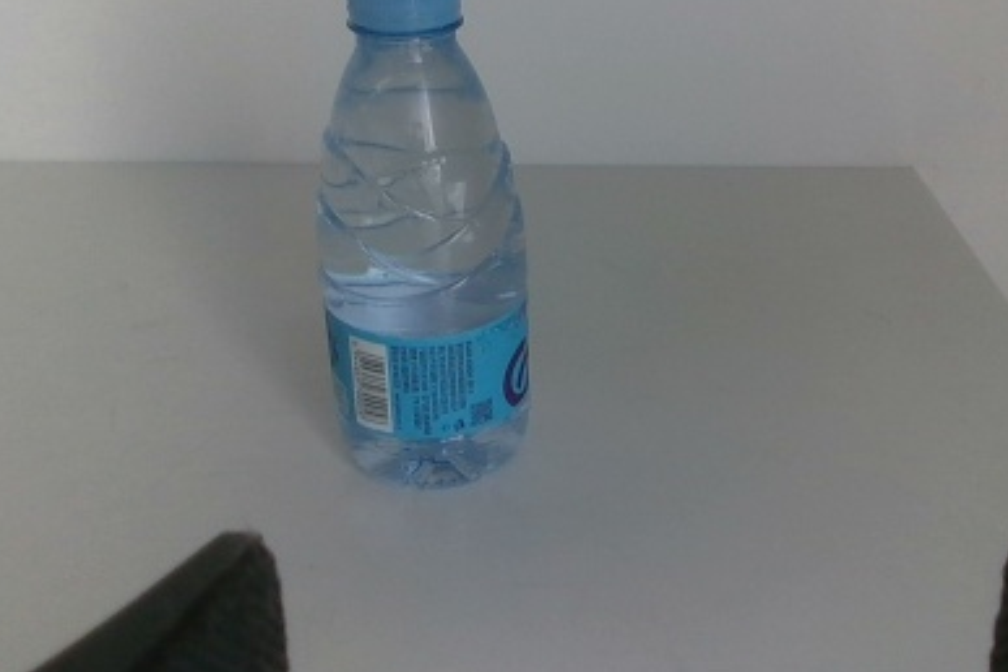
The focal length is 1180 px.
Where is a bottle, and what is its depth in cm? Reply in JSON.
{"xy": [418, 204], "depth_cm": 34.9}
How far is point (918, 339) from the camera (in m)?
0.51
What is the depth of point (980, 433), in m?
0.45
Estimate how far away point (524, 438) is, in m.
0.44
